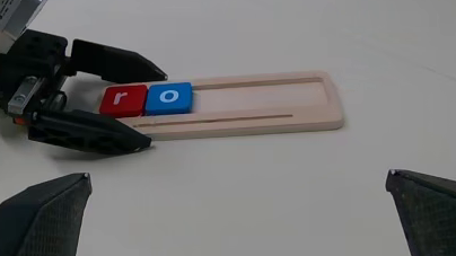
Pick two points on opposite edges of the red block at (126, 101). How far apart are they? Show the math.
Actual span: about 3.2 cm
Edges: (102, 101), (145, 101)
Span in the image = 145 - 102 = 43 px
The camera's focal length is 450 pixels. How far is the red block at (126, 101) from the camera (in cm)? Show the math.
Distance = focal length * actual span / span in the image = 450 * 3.2 / 43 = 33.5 cm
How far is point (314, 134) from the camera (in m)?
0.283
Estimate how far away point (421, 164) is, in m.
0.255
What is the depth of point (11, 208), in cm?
7.5
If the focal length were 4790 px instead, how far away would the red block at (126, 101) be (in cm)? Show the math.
Distance = focal length * actual span / span in the image = 4790 * 3.2 / 43 = 356.5 cm
